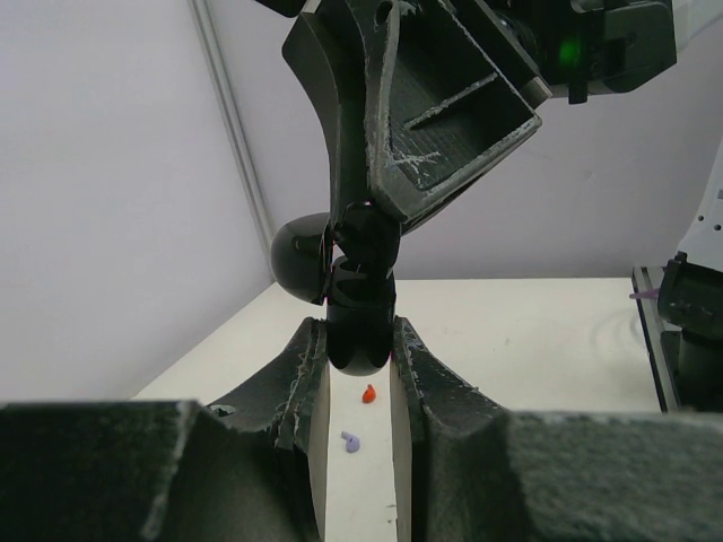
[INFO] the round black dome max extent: 2.4 centimeters
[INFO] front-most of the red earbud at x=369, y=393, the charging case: the charging case
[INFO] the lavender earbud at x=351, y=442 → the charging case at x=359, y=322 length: 40.8 centimeters
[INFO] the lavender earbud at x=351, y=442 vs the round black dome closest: the round black dome
